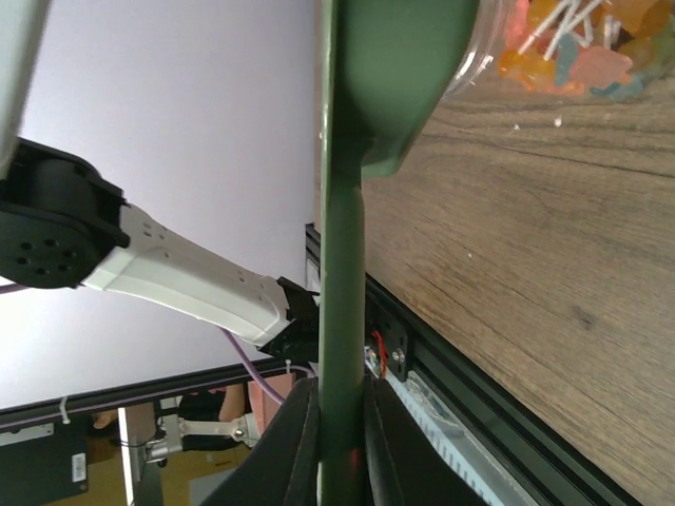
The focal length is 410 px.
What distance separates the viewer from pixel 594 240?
0.24 m

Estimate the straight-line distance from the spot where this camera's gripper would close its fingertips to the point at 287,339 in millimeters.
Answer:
372

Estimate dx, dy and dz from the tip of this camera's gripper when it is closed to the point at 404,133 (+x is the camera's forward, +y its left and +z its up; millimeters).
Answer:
(2, -15, 63)

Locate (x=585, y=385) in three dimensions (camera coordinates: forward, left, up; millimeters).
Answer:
(252, -155, -82)

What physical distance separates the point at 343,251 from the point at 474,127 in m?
0.28

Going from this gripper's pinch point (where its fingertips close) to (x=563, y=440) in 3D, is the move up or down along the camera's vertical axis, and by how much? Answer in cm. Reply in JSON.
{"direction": "down", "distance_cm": 9.2}

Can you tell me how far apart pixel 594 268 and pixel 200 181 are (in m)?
0.61

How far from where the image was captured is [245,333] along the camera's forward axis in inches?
16.87

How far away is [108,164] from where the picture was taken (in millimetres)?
643

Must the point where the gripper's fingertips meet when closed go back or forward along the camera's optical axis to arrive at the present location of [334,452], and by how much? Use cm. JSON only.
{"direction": "back", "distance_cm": 1.7}

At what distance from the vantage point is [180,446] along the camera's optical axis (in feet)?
3.04

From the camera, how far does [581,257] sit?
246 millimetres

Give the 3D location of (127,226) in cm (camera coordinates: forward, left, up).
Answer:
(32.3, 16.4, 2.1)

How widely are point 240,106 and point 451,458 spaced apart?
59.3 centimetres

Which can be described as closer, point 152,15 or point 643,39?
point 643,39

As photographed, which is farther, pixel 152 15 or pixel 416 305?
pixel 152 15

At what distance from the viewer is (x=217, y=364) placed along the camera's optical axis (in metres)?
0.83

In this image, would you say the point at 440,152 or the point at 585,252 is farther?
the point at 440,152

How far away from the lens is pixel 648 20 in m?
0.17

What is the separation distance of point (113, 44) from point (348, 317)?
0.69 m

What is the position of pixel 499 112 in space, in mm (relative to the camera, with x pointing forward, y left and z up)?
(295, -118, 102)

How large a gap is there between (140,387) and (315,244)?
0.44m

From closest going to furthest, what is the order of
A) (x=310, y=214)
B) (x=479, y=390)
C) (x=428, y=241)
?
1. (x=479, y=390)
2. (x=428, y=241)
3. (x=310, y=214)

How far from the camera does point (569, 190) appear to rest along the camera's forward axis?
24.9 cm

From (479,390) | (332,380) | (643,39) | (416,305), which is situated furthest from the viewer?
(416,305)

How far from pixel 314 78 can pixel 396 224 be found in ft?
1.12

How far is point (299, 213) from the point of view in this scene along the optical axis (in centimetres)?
78.2
